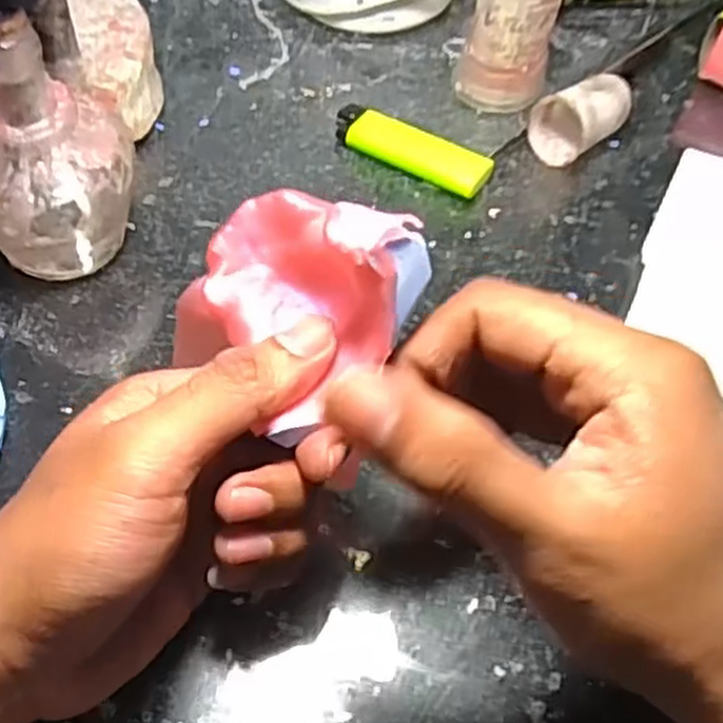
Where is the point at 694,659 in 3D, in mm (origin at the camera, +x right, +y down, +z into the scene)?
(75, 70, 186)

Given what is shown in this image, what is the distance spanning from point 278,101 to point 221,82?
3.3cm

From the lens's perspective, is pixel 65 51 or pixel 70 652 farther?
pixel 65 51

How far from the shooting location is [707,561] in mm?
186

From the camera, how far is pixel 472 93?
17.00 inches

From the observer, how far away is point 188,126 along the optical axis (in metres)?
0.42

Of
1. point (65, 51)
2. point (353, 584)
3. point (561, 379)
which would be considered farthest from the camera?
point (65, 51)

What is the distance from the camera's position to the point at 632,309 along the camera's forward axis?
0.37m

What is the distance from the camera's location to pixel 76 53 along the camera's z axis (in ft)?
1.25

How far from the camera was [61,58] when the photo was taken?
0.38 meters

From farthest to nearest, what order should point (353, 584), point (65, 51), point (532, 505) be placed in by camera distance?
point (65, 51), point (353, 584), point (532, 505)

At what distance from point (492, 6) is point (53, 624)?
0.34 metres

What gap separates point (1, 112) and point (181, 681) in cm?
22.2

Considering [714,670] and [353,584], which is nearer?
[714,670]

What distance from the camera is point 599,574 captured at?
18.1 cm

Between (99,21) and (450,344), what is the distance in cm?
27.9

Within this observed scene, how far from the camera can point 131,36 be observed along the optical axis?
39.5 centimetres

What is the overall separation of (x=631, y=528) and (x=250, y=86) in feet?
1.08

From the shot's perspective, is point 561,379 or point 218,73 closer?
point 561,379

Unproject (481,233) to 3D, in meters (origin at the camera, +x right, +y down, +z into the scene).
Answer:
(0.050, -0.053, 0.385)

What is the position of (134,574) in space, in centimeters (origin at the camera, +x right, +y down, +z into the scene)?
(-5.7, 5.4, 18.7)

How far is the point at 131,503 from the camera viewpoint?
18.6cm

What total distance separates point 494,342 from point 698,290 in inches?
7.57
